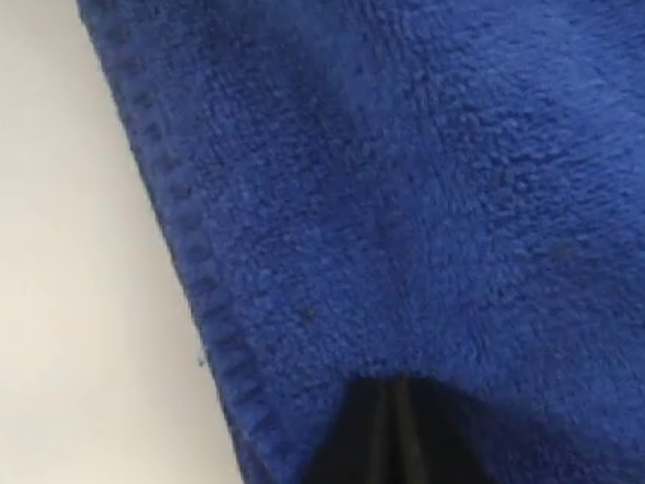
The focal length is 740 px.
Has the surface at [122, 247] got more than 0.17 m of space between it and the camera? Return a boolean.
false
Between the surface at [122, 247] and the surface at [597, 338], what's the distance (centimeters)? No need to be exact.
Best guess: 8 cm.
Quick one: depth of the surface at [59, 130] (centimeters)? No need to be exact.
Looks like 13 cm.
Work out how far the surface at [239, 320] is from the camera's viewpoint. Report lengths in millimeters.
Maybe 114 mm.
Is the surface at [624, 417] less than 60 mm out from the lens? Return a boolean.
false
